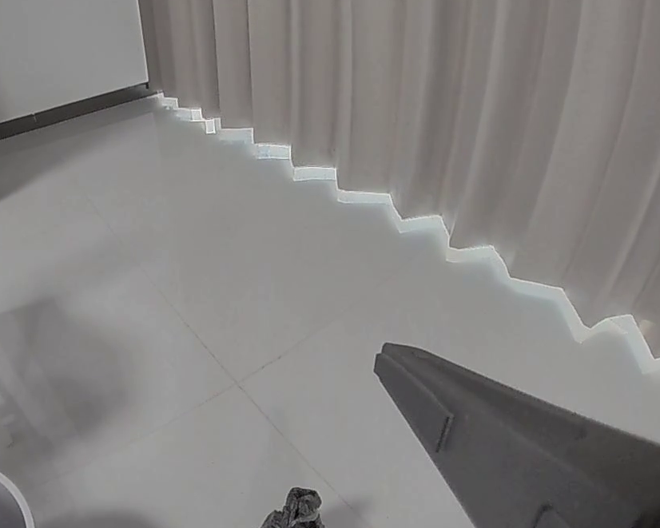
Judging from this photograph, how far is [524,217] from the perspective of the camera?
104.1 centimetres

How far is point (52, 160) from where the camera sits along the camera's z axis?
145.7 centimetres

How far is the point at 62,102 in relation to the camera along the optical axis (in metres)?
1.70

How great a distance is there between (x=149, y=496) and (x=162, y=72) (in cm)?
196.7

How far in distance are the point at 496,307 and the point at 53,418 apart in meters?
1.02

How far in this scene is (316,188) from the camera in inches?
56.82

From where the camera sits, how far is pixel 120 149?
1.57 metres

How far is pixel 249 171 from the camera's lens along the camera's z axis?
1.51m

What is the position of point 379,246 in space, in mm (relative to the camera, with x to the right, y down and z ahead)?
(142, -47, 1229)

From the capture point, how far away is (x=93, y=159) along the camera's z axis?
149.8 centimetres

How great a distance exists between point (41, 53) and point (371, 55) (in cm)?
159.6

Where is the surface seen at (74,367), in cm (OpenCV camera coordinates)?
(-52.5, 25.4, 79.5)

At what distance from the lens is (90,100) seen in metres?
1.81

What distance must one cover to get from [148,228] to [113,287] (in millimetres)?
269

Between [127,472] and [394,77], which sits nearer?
[127,472]

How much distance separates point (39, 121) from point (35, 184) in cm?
63.5

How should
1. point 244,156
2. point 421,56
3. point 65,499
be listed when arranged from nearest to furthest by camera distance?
point 65,499 < point 421,56 < point 244,156

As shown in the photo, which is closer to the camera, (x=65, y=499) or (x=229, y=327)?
(x=65, y=499)

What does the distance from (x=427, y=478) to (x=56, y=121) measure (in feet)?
7.05

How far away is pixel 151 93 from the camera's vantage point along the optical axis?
2.08m

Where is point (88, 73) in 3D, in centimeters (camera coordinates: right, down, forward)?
(-121.4, -95.6, 171.9)

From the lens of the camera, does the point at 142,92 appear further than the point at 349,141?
Yes

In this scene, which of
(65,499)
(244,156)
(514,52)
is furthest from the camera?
(244,156)
